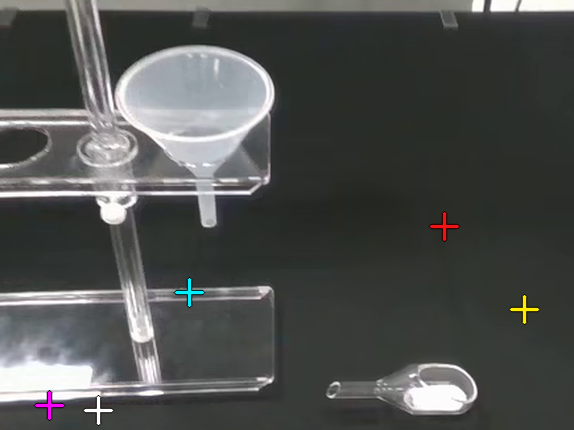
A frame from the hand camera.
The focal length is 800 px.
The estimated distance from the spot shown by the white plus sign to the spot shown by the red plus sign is 332mm.
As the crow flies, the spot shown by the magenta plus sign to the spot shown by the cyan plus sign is 137mm.
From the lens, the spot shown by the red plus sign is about 717mm away.
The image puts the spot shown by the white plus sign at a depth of 572mm.
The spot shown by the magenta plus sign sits 575mm from the camera.
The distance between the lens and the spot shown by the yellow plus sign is 642mm.
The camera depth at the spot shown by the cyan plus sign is 655mm.
